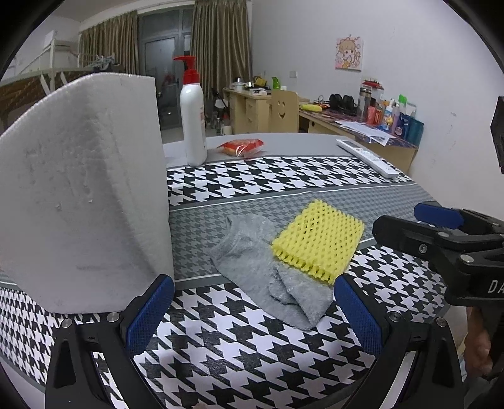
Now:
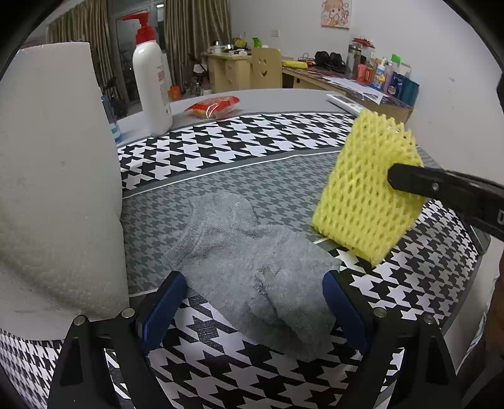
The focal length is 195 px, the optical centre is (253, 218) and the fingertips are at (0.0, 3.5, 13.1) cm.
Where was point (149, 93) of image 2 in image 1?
[192, 129]
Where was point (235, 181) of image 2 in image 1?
[261, 208]
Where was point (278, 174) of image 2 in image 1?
[293, 205]
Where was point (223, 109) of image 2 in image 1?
[250, 150]
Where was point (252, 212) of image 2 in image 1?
[274, 229]
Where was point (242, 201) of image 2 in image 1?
[267, 221]
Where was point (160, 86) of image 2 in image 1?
[201, 124]
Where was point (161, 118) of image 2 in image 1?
[200, 152]
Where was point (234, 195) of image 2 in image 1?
[261, 216]
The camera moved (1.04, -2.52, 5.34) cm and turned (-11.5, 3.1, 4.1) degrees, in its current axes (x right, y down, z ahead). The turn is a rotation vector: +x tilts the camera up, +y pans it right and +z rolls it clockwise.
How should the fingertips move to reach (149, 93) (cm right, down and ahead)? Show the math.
In image 1: (192, 129)
Lens distortion: too large to triangulate
Depth by eye ≈ 18.5 cm
Right of the camera ≈ -13.5 cm
Down from the camera ≈ -16.3 cm
Offset = (right, down, depth) - fingertips = (-13.5, -16.3, 18.5) - (0.0, 3.5, 13.1) = (-13.5, -19.8, 5.4) cm
If I closed now, would that point be between the fingertips? no
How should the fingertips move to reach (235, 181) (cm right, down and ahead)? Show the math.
In image 1: (261, 208)
Lens distortion: small
Without the rotation = (261, 208) rotated by (11.5, -3.1, -4.1) degrees = (248, 168)
Disparity in x = 248 - 235 = 13 px
Pixels from centre = 248 - 253 = -5 px
Depth = (focal length * move right - pixels from centre * move ahead) / disparity = (195 * 1.04 - (-5) * 5.34) / 13 = (202.8 - (-26.7)) / 13 = 229.5 / 13 = 17.7 cm
Right of the camera ≈ -1.7 cm
Down from the camera ≈ -3.5 cm
Offset = (right, down, depth) - fingertips = (-1.7, -3.5, 17.7) - (0.0, 3.5, 13.1) = (-1.7, -7.0, 4.6) cm
If I closed now, would that point be between the fingertips? no
